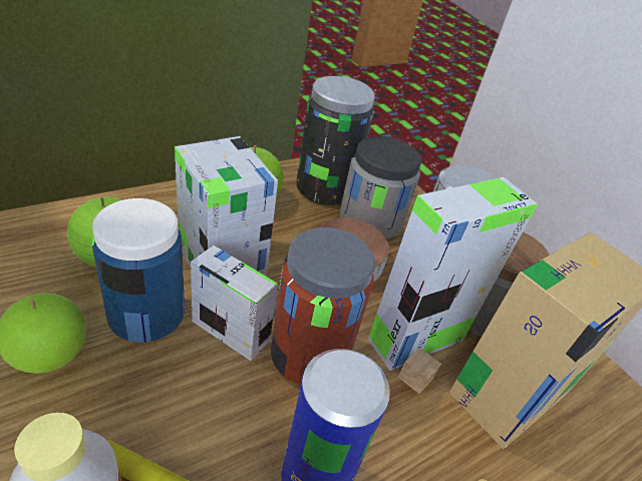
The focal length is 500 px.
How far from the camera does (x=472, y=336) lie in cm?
51.5

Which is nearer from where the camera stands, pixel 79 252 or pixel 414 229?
pixel 414 229

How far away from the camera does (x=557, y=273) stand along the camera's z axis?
36.0 cm

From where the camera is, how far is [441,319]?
1.466 feet

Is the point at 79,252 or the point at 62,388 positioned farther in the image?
the point at 79,252

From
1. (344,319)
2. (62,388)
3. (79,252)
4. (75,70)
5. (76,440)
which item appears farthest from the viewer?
(75,70)

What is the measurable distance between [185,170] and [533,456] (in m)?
0.395

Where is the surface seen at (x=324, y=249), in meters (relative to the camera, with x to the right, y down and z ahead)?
(0.003, 0.007, 0.383)

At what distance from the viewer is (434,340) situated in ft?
1.543

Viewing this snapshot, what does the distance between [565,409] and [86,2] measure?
772 mm

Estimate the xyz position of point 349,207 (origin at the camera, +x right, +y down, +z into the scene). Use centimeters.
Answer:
(3.4, -3.9, 59.4)

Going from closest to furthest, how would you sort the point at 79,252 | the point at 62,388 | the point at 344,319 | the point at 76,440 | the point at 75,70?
the point at 76,440, the point at 344,319, the point at 62,388, the point at 79,252, the point at 75,70

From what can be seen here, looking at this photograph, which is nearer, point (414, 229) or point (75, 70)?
point (414, 229)

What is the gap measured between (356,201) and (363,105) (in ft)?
0.359

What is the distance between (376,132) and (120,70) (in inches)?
79.25

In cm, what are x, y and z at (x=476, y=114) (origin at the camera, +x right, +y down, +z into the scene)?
(27.4, -22.1, 87.0)

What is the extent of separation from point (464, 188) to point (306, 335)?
0.170 metres

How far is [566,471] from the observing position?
41.7cm

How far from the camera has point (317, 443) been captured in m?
0.296

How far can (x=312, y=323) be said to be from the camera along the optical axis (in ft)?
1.244

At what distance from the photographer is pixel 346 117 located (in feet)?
1.845

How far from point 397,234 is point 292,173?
175 millimetres

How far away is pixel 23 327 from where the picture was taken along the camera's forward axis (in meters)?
0.377
